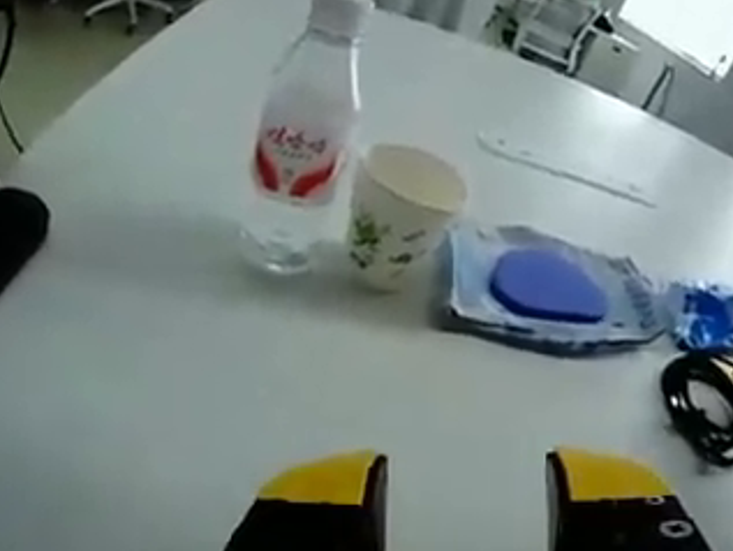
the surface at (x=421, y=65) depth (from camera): 29.1 in
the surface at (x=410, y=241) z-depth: 11.6 in
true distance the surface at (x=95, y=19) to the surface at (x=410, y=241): 119.3 in
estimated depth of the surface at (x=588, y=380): 12.5 in
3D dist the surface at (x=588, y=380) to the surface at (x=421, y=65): 23.5 in
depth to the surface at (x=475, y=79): 30.4 in
